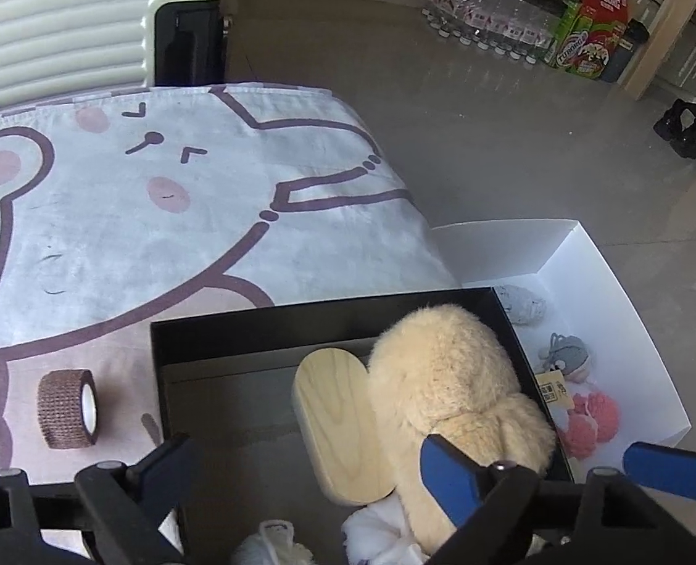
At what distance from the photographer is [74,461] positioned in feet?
0.66

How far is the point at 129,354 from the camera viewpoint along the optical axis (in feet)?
0.80

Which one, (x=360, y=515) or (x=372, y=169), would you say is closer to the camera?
(x=360, y=515)

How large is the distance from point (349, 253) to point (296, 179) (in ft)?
0.28

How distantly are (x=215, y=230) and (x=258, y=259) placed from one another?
0.130 ft

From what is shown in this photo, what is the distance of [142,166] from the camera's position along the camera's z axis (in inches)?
13.20

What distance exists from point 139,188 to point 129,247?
0.06m

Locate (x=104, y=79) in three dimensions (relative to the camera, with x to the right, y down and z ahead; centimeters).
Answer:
(-24.2, -21.1, 37.8)

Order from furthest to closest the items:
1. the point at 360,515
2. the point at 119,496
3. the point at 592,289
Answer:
the point at 592,289 → the point at 360,515 → the point at 119,496

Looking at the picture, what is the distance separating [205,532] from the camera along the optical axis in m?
0.20

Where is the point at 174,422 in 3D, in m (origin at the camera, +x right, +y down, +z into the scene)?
(-0.096, 0.078, 0.230)

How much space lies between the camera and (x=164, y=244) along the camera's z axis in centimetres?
29.6

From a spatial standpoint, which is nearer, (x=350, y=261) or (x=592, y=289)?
(x=350, y=261)

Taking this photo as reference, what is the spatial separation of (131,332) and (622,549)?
10.55 inches

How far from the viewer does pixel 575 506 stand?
75 millimetres

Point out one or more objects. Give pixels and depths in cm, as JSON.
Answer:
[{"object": "black box", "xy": [186, 336], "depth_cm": 24.0}, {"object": "cream suitcase", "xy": [0, 46], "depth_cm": 30.0}]

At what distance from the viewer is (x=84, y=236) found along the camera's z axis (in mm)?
283

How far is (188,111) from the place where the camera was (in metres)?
0.39
